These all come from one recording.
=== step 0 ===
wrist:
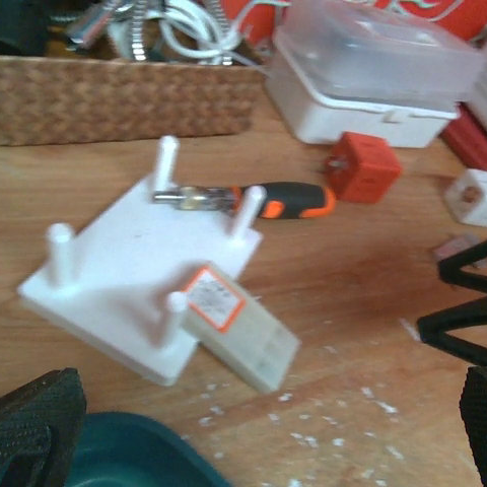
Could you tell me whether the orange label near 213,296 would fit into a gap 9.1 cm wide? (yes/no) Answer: Yes.
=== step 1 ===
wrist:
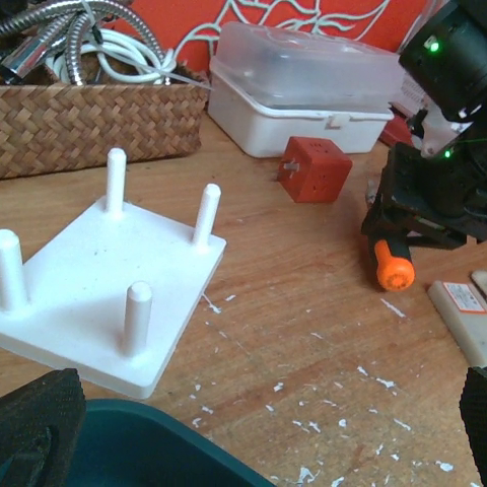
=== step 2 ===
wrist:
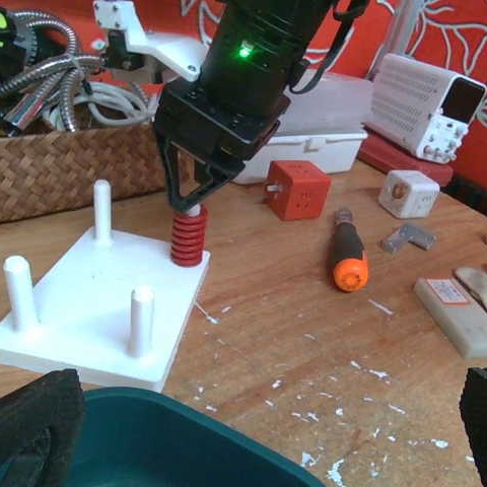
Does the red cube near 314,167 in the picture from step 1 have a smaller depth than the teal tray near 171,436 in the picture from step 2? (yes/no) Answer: No.
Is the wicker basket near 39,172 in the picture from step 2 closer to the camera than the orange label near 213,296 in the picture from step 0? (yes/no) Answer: No.
